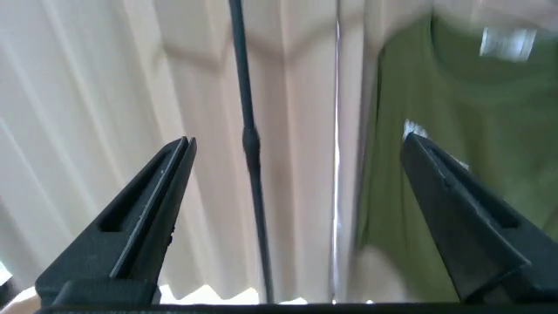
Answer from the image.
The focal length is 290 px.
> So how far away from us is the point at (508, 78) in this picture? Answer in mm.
302
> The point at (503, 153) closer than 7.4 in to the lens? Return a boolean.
false
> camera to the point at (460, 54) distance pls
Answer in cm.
35.0
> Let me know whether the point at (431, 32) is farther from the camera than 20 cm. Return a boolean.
true
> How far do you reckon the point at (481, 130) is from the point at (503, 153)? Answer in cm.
3.6
